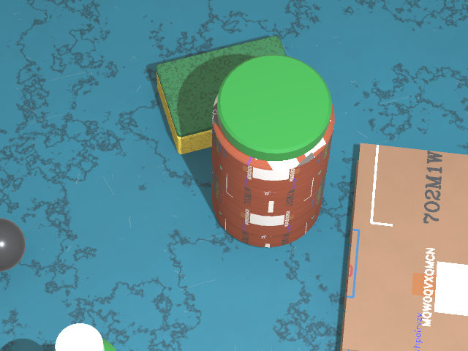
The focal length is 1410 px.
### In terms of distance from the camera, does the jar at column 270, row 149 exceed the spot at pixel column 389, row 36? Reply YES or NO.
NO

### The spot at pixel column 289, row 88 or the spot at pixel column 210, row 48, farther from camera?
the spot at pixel column 210, row 48

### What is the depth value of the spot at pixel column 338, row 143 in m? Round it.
about 1.11 m

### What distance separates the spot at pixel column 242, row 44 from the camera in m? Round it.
about 1.11 m

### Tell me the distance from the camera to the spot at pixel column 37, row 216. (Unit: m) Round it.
about 1.08 m

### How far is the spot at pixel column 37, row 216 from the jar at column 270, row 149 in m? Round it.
about 0.23 m

